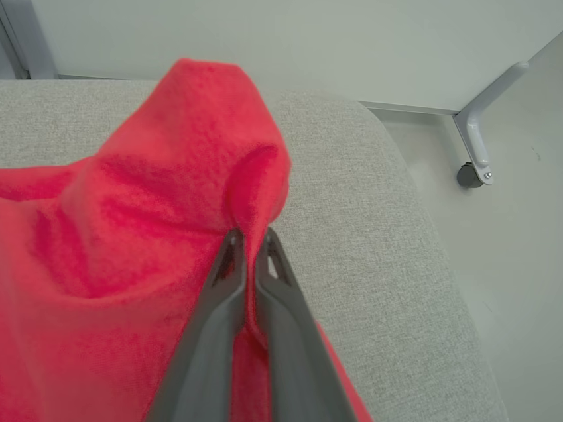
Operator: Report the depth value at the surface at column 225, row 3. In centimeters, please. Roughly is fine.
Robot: 52 centimeters
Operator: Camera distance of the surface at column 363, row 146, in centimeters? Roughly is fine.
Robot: 33 centimeters
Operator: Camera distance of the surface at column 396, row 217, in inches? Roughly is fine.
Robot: 12 inches
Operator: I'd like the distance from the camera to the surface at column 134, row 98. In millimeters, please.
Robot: 257 millimeters
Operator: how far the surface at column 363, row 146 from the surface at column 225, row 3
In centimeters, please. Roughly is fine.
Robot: 38 centimeters
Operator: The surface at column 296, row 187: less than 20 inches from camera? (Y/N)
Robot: Y
